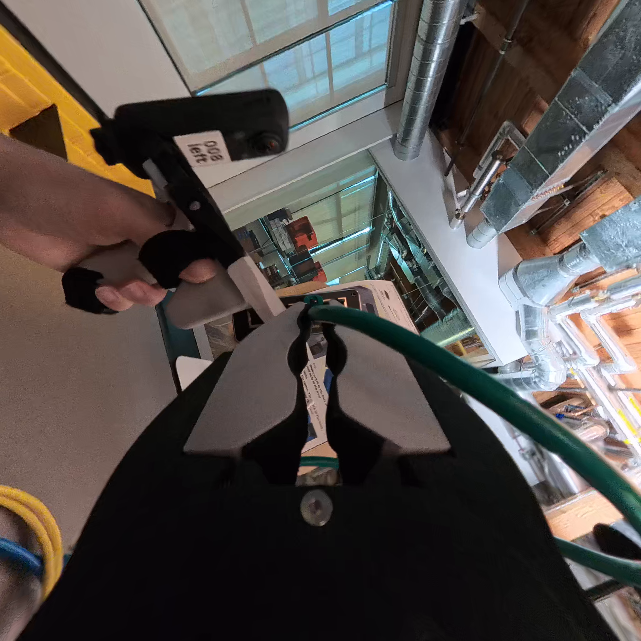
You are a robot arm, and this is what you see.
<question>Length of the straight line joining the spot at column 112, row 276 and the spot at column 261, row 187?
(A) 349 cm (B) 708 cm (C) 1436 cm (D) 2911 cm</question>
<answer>(A) 349 cm</answer>
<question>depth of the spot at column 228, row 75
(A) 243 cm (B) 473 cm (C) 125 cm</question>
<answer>(A) 243 cm</answer>
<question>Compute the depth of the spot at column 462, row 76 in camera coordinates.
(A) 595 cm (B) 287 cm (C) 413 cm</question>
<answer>(B) 287 cm</answer>
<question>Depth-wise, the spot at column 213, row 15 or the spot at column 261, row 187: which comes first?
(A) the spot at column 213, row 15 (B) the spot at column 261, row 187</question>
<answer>(A) the spot at column 213, row 15</answer>
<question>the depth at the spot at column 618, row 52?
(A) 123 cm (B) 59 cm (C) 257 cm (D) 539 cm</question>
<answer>(A) 123 cm</answer>
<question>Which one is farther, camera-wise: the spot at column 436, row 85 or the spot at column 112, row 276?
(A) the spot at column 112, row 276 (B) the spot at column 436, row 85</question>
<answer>(B) the spot at column 436, row 85</answer>
